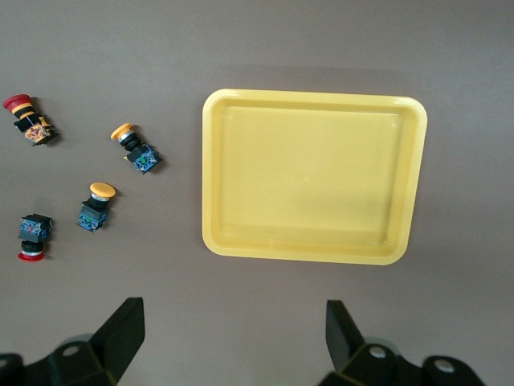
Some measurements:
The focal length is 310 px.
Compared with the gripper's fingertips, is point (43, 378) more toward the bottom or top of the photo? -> Bottom.
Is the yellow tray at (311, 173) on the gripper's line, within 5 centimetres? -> No.
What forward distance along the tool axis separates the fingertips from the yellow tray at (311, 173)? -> Around 34.8 centimetres.
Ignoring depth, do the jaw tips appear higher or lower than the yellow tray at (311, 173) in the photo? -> Lower.
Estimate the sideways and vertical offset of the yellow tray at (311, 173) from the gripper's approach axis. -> Right 9.9 centimetres, then up 5.4 centimetres.
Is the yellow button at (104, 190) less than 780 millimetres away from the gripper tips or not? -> Yes.
